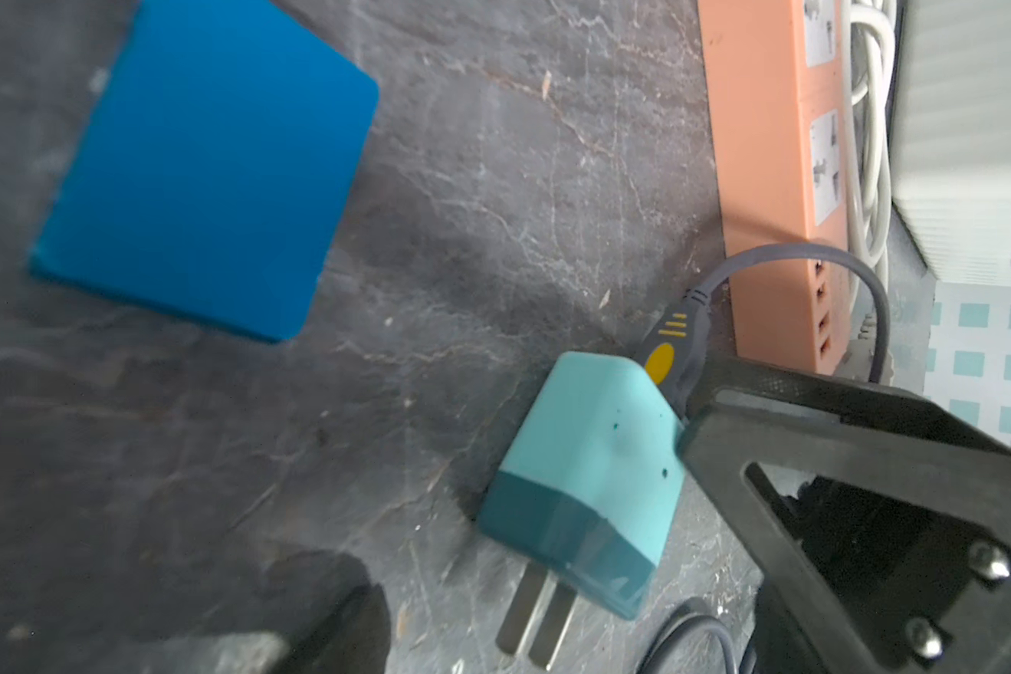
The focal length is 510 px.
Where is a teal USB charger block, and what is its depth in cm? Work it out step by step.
Position in the image: (583, 491)
Opposite edges: (495, 476), (665, 543)
Size in pixels = sqrt((665 - 495)^2 + (543 - 476)^2) = 183 px
Actual size: about 4.2 cm
Distance from the camera = focal length * actual size / size in pixels = 510 * 4.2 / 183 = 11.7 cm
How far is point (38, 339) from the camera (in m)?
0.061
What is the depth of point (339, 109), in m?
0.073
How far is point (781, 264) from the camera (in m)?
0.185
